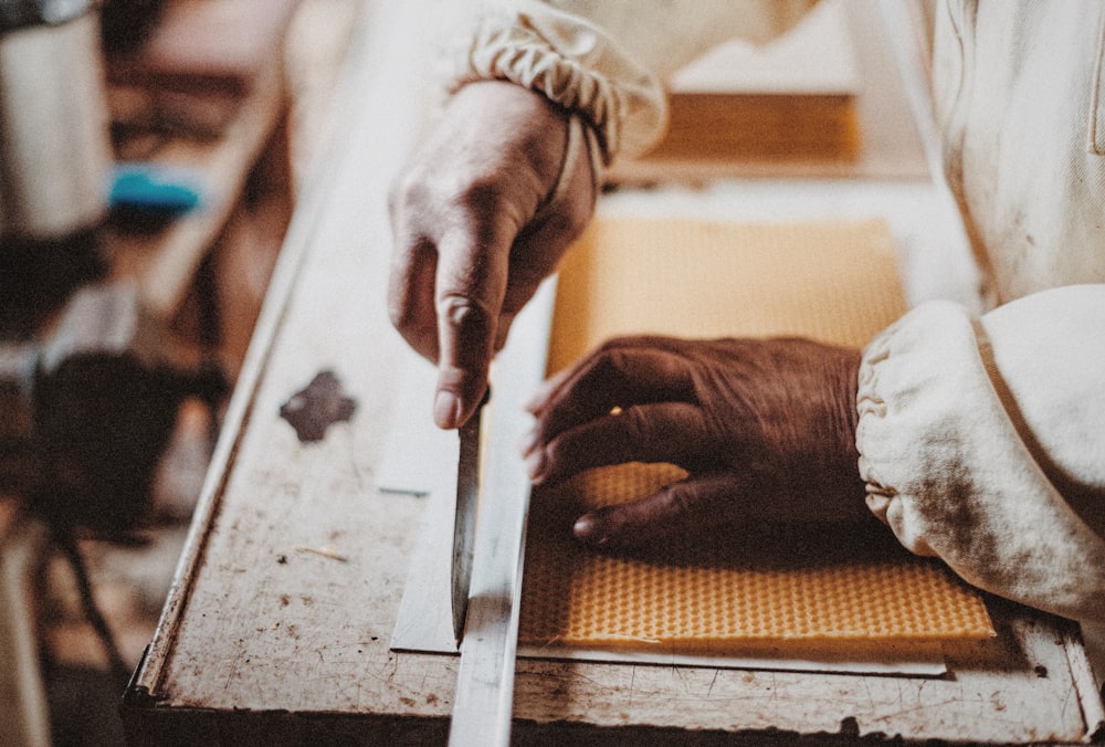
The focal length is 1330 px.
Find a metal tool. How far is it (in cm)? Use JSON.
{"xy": [465, 515], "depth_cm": 63.6}
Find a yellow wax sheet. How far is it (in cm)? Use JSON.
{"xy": [758, 557], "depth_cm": 64.5}
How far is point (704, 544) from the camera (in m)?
0.650
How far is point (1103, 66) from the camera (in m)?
0.601
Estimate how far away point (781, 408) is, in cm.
65.1
